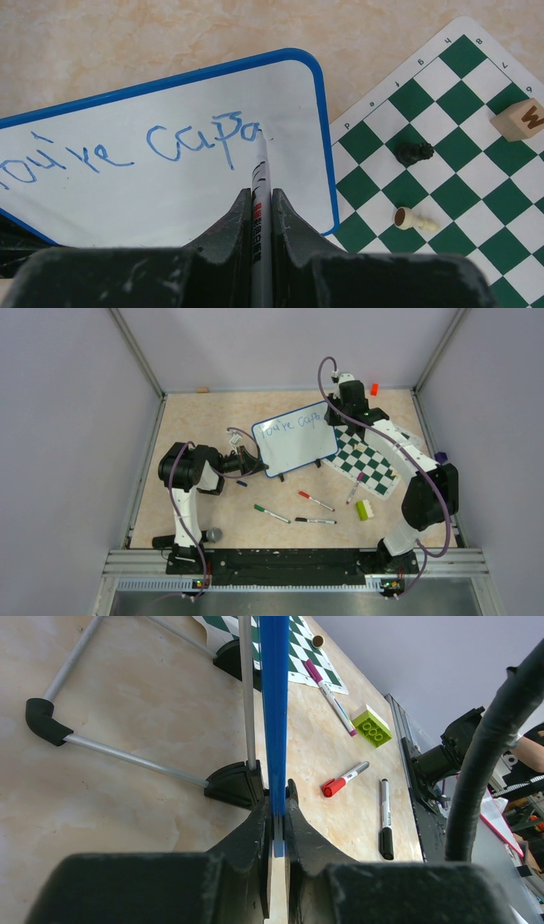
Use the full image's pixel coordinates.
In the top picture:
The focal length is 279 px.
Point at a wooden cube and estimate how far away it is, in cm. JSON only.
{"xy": [518, 118], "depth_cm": 27.1}
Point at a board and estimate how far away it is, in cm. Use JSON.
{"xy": [160, 199], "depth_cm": 25.1}
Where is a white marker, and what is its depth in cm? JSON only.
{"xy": [259, 164], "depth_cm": 15.2}
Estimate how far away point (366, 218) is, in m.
0.314
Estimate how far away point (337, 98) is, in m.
0.327
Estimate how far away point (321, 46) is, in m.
0.333
